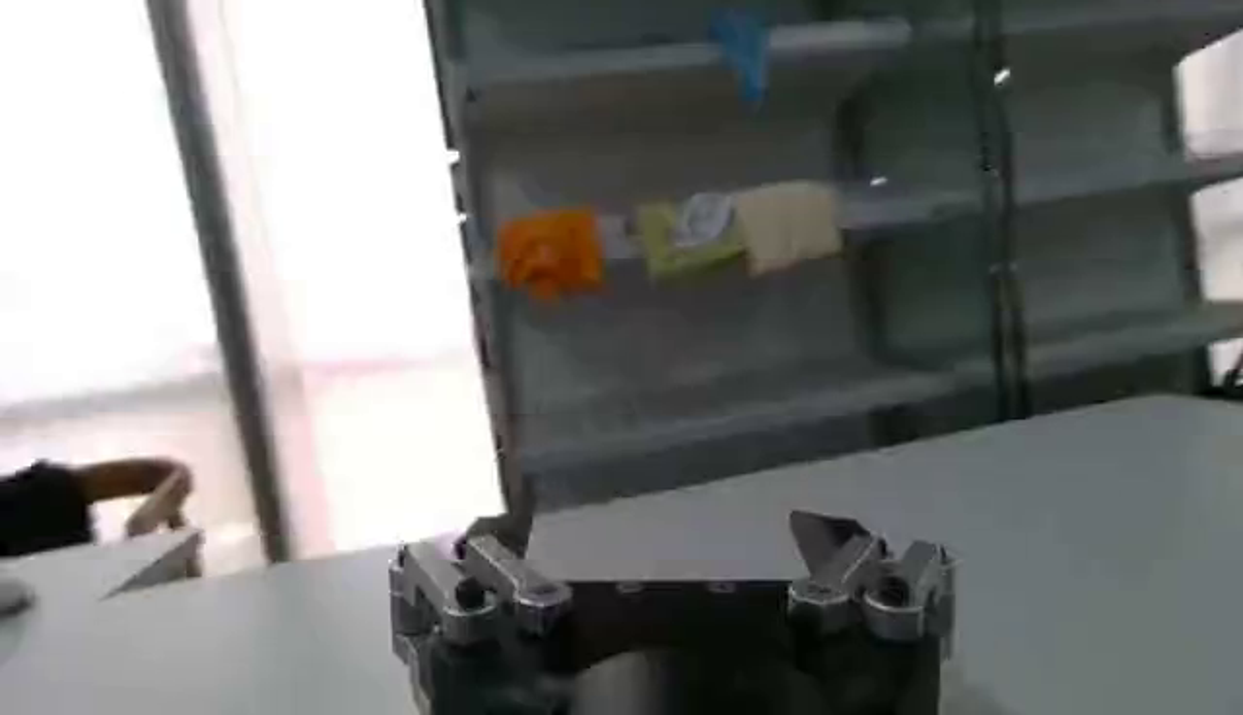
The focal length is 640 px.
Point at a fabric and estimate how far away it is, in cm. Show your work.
Location: (550, 259)
Opposite edges: (497, 259), (601, 250)
Apparent size = sqrt((601 - 497)^2 + (259 - 250)^2) = 104 px
Physical size ≈ 18.7 cm
Distance = focal length * physical size / apparent size = 640 * 18.7 / 104 = 115.1 cm
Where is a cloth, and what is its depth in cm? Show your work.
Location: (787, 212)
Opposite edges: (780, 184), (800, 261)
Apparent size = sqrt((800 - 780)^2 + (261 - 184)^2) = 80 px
Physical size ≈ 15.2 cm
Distance = focal length * physical size / apparent size = 640 * 15.2 / 80 = 121.6 cm
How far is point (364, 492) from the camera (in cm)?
174.5
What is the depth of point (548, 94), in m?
1.250
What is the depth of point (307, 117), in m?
1.625
